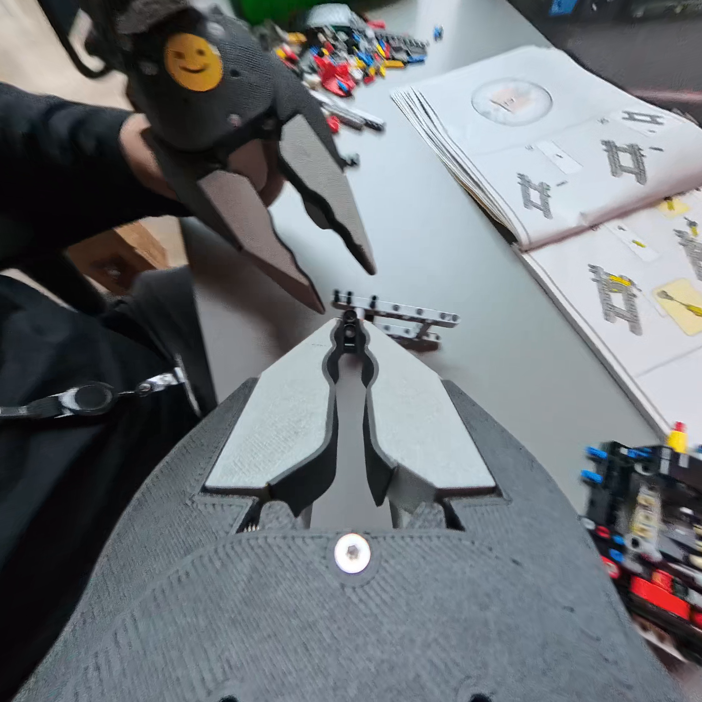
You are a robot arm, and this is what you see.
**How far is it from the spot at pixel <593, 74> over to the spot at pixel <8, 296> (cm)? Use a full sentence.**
Measured point to point, the spot at pixel <593, 74> and the spot at pixel <8, 296> are 62.6 centimetres apart.

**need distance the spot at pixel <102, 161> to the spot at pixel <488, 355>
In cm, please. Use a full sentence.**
Going straight from the spot at pixel <102, 161> to the spot at pixel <488, 355> covers 33.9 centimetres.

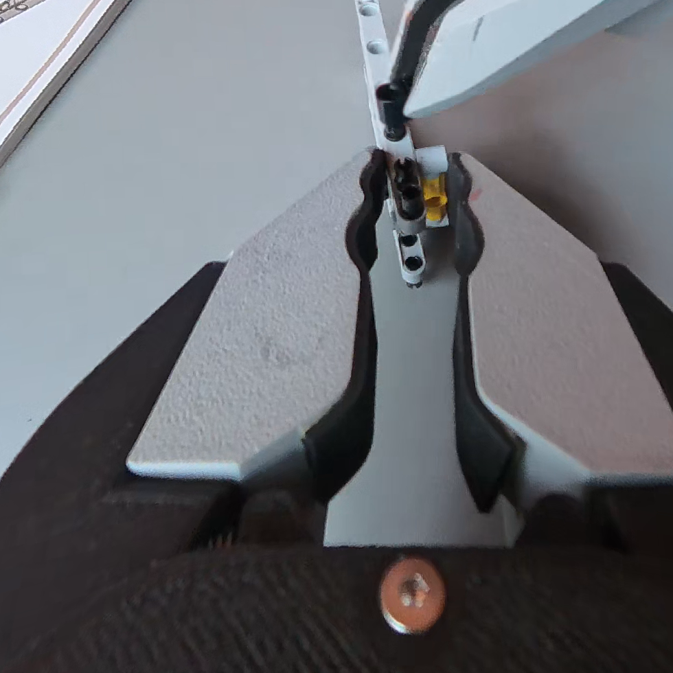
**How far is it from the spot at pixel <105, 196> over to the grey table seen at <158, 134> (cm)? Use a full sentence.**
Measured point to point, the spot at pixel <105, 196> and the grey table seen at <158, 134> are 2.8 centimetres apart.

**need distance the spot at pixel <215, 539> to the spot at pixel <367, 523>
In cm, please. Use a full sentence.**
Going straight from the spot at pixel <215, 539> to the spot at pixel <367, 523> covers 10.9 centimetres.

